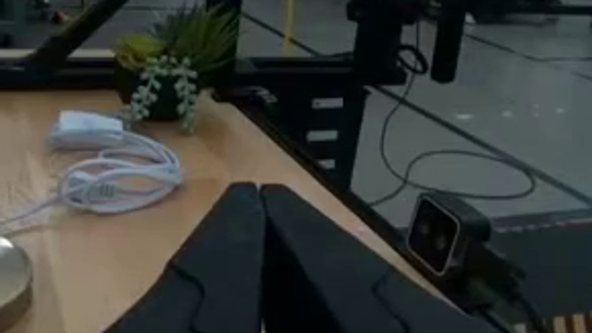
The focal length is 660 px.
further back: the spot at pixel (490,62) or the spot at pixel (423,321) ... the spot at pixel (490,62)
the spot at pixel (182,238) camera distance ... 48.2 centimetres
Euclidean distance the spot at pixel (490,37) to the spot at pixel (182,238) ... 488.8 centimetres
